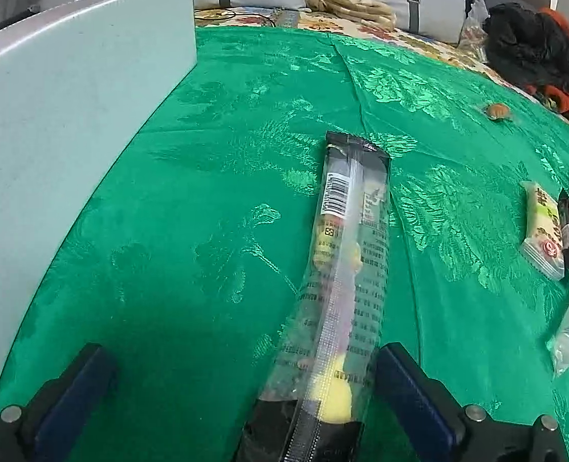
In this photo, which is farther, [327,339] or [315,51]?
[315,51]

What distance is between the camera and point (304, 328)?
11.6 cm

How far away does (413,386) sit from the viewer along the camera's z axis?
8.3cm

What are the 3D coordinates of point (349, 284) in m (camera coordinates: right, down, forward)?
(0.028, 0.022, 0.129)

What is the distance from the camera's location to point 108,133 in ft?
0.550

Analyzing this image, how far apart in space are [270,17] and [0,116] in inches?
39.52

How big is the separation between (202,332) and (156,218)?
0.070m

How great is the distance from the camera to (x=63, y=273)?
5.00 inches

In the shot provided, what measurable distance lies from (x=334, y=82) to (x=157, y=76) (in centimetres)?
17.2

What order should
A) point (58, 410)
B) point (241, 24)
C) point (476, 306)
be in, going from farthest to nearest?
1. point (241, 24)
2. point (476, 306)
3. point (58, 410)

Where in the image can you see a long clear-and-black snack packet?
(331, 313)

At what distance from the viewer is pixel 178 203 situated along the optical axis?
0.164 meters

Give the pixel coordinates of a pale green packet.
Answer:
[543,227]

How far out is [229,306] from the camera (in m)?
0.129

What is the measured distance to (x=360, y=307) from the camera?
0.123 m

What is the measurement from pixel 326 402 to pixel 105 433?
84 millimetres

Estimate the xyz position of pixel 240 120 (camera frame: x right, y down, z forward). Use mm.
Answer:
(-31, -84, 225)

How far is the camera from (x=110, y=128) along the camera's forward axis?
0.552ft
